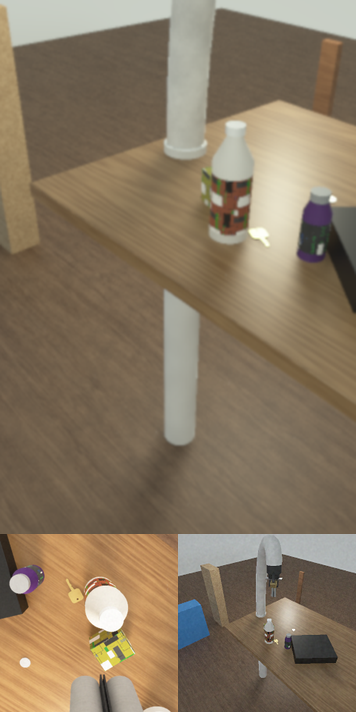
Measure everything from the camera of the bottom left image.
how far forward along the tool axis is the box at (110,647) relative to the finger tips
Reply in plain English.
The along-axis distance from the fingertips to the box at (110,647) works out to 30.9 cm.
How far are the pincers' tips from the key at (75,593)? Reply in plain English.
The separation between the fingertips and the key at (75,593) measures 37.2 cm.
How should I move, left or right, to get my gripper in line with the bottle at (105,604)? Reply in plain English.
To center on the bottle at (105,604), the arm must translate right.
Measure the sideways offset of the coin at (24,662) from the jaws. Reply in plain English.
The TCP must translate sideways to align with the coin at (24,662), by 12.8 cm to the left.
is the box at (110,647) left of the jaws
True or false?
false
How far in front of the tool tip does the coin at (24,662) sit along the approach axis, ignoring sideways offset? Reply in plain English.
Ignoring sideways offset, the coin at (24,662) is ahead of the fingertips along the tool axis by 36.8 cm.
